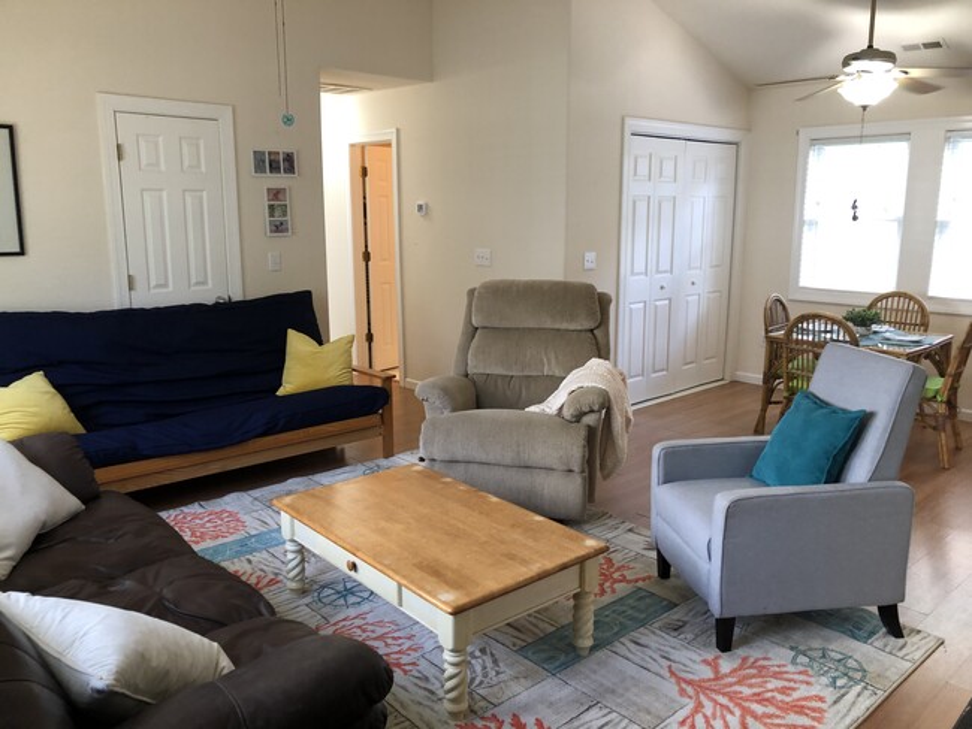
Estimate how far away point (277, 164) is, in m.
4.863
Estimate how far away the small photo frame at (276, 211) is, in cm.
491.8
